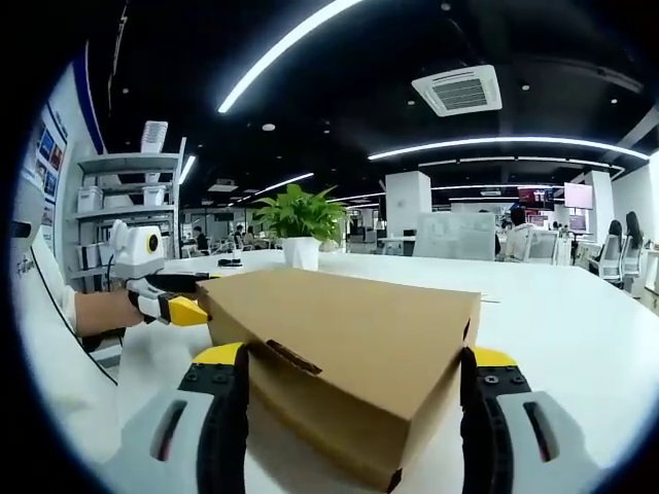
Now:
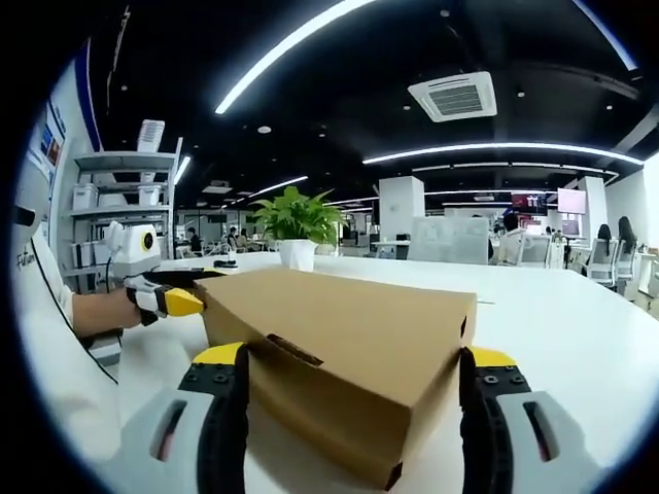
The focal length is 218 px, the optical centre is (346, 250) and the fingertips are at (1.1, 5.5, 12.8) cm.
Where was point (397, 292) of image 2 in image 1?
[401, 292]
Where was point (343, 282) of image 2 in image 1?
[346, 281]
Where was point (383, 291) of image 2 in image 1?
[387, 291]
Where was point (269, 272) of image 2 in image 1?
[272, 271]
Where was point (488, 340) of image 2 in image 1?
[490, 339]
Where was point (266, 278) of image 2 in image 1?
[269, 278]
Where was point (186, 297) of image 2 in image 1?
[190, 307]
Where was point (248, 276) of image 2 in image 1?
[252, 276]
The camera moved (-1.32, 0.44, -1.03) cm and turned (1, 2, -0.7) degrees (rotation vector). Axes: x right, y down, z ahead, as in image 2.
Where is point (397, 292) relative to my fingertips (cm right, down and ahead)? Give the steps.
Same point in image 1: (401, 292)
Lens distortion: too large to triangulate
Depth ≈ 17.4 cm
Right of the camera ≈ 4.2 cm
Down from the camera ≈ 3.5 cm
Offset = (right, down, depth) − fingertips = (4.2, 3.5, 17.4) − (1.1, 5.5, 12.8) = (3.1, -2.0, 4.6) cm
Between the fingers? no
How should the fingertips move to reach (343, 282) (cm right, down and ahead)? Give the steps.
Same point in image 1: (346, 281)
Lens distortion: small
With the camera's turn undone = (346, 281) rotated by (-1, -2, 0.7) degrees = (338, 285)
Disparity in x = 338 − 343 = -5 px, too small to triangulate
Depth ≈ 22.0 cm
Right of the camera = (x − centre x) × depth / focal length = (343 − 346) × 22.0 / 218 = -0.3 cm
Down from the camera = (y − centre y) × depth / focal length = (282 − 250) × 22.0 / 218 = 3.2 cm
Offset = (right, down, depth) − fingertips = (-0.3, 3.2, 22.0) − (1.1, 5.5, 12.8) = (-1.4, -2.3, 9.2) cm
Between the fingers? no
